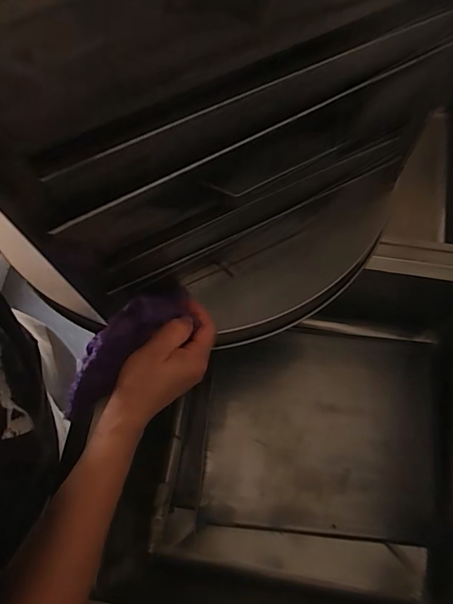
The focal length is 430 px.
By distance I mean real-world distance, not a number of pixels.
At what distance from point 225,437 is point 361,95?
1.527 ft

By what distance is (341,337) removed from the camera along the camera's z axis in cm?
67.3

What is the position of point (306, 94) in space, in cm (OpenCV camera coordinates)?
(5.4, -13.7, 29.6)

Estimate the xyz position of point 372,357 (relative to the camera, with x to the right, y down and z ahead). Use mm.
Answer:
(230, 88, 660)

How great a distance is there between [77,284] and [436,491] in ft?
1.777

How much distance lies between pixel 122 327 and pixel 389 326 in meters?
0.462

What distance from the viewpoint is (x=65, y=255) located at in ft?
1.041

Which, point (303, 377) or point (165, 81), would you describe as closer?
point (165, 81)

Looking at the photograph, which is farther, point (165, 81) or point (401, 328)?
point (401, 328)

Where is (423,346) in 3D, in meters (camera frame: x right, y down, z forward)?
(0.312, 0.072, 0.661)

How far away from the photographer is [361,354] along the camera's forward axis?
662 mm

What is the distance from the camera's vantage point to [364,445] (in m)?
0.604

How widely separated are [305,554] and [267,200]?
19.45 inches

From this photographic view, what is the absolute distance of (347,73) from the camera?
0.984ft

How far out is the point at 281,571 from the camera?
1.845 feet

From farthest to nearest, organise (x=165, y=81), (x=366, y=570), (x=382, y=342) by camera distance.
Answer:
(x=382, y=342), (x=366, y=570), (x=165, y=81)

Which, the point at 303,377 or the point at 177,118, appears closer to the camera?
the point at 177,118

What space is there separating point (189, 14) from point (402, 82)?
0.206 m

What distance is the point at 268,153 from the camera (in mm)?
312

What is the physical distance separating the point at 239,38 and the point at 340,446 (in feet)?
1.732

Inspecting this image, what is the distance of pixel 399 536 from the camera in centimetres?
56.5

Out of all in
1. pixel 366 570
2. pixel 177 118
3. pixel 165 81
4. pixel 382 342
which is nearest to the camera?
pixel 165 81

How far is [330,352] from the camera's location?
66.6 centimetres
